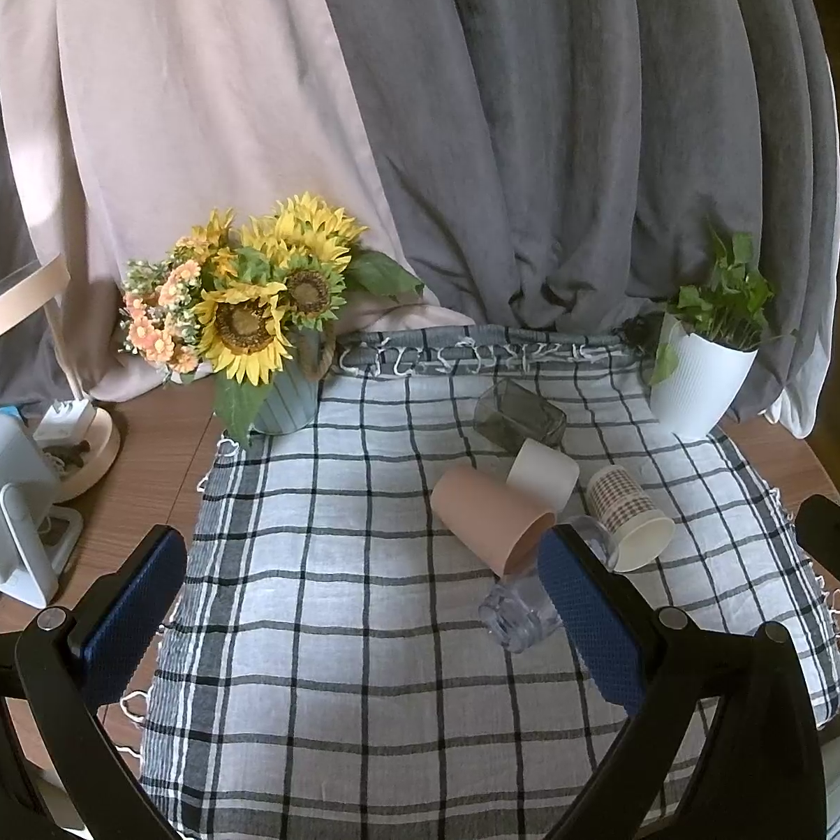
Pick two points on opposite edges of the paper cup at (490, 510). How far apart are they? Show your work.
True size ≈ 6.4 cm
Opposite edges: (469, 548), (506, 485)
Size in the image = √((506 − 469)² + (548 − 485)²) = 73 px
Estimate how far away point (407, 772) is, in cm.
23.6
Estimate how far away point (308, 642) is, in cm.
33.2
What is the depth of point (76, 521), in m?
0.442
